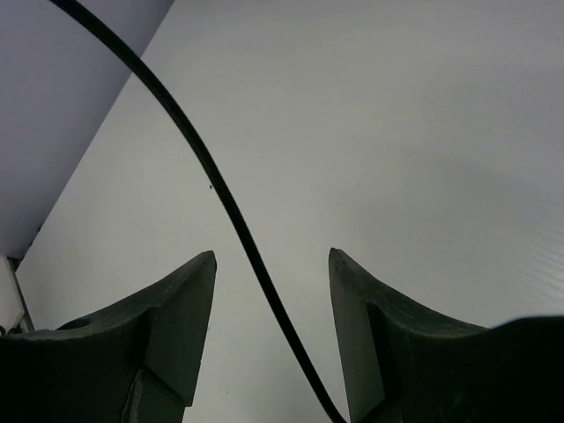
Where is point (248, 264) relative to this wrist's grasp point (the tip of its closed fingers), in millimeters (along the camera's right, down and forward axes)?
(-25, 24, 146)

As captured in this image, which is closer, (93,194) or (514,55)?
(514,55)

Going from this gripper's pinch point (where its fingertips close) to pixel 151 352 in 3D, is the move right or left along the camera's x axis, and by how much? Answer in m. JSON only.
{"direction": "left", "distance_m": 0.025}

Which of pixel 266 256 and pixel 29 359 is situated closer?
pixel 29 359

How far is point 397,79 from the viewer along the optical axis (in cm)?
27.2

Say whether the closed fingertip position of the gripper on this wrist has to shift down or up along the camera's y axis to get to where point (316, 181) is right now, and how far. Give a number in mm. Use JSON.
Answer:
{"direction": "up", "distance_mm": 46}

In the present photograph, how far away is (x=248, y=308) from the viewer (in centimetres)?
27.9

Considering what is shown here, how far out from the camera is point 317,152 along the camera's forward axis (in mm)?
293

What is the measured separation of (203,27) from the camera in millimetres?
484

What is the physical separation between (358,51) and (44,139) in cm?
55.3

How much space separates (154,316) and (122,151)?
0.471 m

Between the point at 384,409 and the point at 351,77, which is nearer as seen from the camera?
the point at 384,409

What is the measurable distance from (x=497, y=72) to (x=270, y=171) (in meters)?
0.185

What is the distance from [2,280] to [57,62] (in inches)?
14.39

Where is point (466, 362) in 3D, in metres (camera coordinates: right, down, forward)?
(0.023, 0.019, 0.044)

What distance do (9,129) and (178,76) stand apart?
0.311 m

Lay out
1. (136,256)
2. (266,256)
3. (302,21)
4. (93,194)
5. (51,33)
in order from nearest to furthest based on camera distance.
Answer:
(266,256) → (302,21) → (136,256) → (93,194) → (51,33)

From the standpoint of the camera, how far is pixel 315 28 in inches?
13.76

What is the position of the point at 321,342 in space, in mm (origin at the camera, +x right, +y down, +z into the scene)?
(25, 87, 236)

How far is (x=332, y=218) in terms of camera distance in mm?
264

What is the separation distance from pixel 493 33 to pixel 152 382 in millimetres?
290

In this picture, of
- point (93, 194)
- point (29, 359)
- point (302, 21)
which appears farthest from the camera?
point (93, 194)

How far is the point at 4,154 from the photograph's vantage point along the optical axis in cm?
56.4

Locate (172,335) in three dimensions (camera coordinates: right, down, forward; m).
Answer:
(-0.030, 0.032, 0.092)

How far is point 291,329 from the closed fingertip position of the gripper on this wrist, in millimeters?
121

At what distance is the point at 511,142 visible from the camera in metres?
0.210

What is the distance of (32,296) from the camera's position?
1.643 ft
